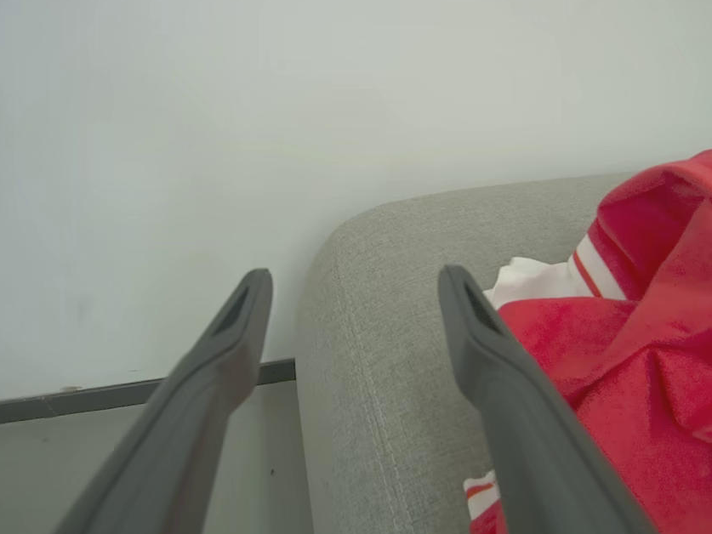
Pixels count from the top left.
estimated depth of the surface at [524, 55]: 36.0 cm.
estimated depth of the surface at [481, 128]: 39.7 cm.
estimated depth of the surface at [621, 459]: 13.0 cm.
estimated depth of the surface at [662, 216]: 17.5 cm.
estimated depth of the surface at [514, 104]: 38.8 cm.
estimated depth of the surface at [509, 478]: 7.0 cm.
